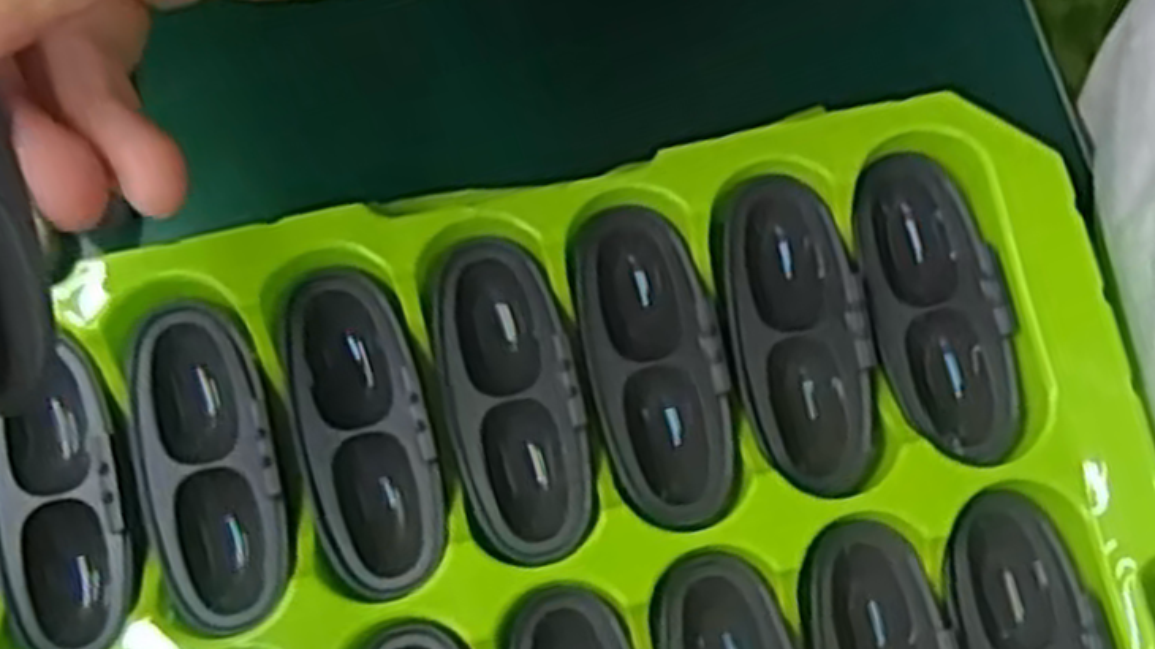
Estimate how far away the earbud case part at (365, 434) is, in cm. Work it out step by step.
Edges: (323, 271), (401, 596)
Physical size ≈ 6.8 cm
Size in pixels = √((401 − 323)² + (596 − 271)²) = 334 px
Focal length ≈ 1230 px
Distance from the camera = focal length × physical size ÷ size in pixels = 1230 × 6.8 ÷ 334 = 25.0 cm
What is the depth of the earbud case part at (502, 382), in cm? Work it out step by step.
Edges: (478, 238), (547, 563)
Physical size ≈ 6.8 cm
Size in pixels = √((547 − 478)² + (563 − 238)²) = 332 px
Distance from the camera = focal length × physical size ÷ size in pixels = 1230 × 6.8 ÷ 332 = 25.2 cm
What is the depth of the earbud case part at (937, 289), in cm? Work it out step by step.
Edges: (906, 152), (972, 465)
Physical size ≈ 6.8 cm
Size in pixels = √((972 − 906)² + (465 − 152)²) = 320 px
Distance from the camera = focal length × physical size ÷ size in pixels = 1230 × 6.8 ÷ 320 = 26.1 cm
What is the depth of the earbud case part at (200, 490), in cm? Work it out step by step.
Edges: (179, 304), (234, 633)
Physical size ≈ 6.7 cm
Size in pixels = √((234 − 179)² + (633 − 304)²) = 334 px
Distance from the camera = focal length × physical size ÷ size in pixels = 1230 × 6.7 ÷ 334 = 24.7 cm
